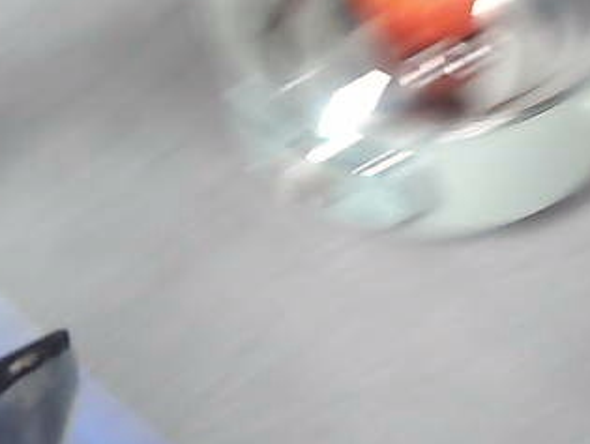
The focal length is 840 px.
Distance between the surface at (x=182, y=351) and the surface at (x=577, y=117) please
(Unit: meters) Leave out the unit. 0.267
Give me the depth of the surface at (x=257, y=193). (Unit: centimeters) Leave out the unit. 54.8
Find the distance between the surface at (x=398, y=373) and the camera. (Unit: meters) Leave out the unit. 0.481
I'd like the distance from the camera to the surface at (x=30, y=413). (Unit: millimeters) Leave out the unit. 115
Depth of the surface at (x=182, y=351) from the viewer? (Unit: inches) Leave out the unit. 20.3
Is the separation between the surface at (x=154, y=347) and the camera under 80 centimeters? Yes
